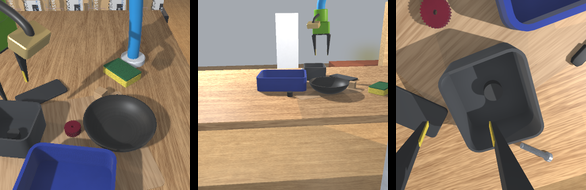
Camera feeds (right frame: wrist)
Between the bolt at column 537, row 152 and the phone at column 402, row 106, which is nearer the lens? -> phone
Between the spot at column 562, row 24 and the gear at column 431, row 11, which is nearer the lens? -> gear at column 431, row 11
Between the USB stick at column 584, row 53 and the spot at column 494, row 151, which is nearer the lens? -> USB stick at column 584, row 53
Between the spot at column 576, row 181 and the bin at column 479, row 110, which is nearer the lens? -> bin at column 479, row 110
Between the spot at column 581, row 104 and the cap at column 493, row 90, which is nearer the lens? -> cap at column 493, row 90
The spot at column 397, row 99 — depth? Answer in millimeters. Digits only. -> 285
